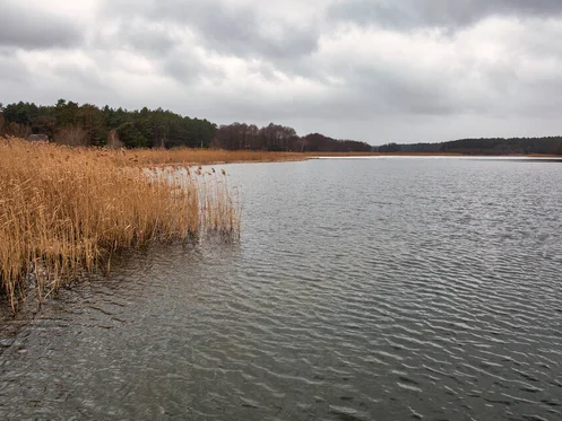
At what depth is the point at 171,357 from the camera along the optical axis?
21.5 ft

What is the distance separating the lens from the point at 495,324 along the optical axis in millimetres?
7657

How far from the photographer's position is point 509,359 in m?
6.38

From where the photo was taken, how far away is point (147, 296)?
921 cm

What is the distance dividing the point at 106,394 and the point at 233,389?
1.67 meters

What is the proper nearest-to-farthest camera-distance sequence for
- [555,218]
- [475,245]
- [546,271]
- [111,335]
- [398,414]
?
[398,414], [111,335], [546,271], [475,245], [555,218]

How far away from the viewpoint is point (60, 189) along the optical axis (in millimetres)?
11983

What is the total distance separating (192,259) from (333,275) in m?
4.35

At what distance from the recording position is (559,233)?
52.4 feet

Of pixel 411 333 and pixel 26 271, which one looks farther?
pixel 26 271

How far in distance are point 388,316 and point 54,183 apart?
32.0 feet

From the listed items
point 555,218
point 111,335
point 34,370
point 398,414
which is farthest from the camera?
point 555,218

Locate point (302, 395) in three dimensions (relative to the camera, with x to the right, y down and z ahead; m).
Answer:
(0.29, 2.48, 5.52)

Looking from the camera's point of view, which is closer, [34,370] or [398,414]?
[398,414]

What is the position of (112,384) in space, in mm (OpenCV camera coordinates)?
(-2337, 2419, 5778)

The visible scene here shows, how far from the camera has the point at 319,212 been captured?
69.5 feet

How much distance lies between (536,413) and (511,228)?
13.8m

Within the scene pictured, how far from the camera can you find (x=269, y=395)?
5.52 m

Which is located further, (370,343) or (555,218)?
(555,218)

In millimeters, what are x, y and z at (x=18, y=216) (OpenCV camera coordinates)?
(-6582, 147, 10549)

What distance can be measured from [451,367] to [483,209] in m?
18.9

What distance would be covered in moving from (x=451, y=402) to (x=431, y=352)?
53.3 inches

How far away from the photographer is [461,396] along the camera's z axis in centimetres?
543
